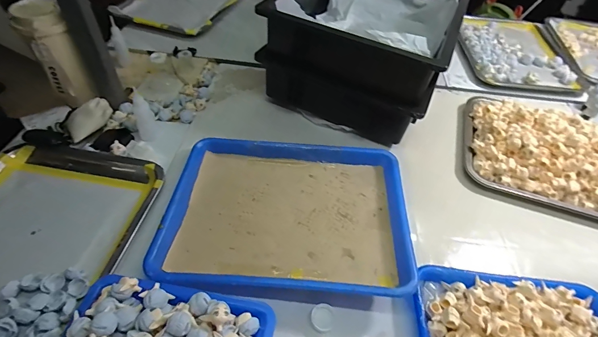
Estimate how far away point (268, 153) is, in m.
0.460
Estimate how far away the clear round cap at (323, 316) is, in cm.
39.7
